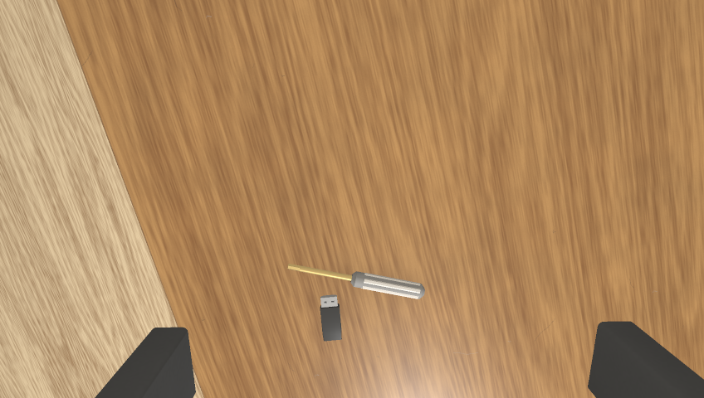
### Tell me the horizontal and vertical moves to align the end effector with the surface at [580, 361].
Right: 0.201 m, down: 0.173 m

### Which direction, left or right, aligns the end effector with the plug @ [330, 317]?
Left

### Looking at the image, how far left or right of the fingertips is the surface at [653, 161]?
Right: 0.243 m

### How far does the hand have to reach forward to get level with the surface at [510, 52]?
0.241 m

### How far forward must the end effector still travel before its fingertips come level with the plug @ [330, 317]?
0.217 m

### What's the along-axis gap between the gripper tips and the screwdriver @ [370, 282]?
0.213 m

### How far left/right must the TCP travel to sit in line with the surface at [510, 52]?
Right: 0.115 m

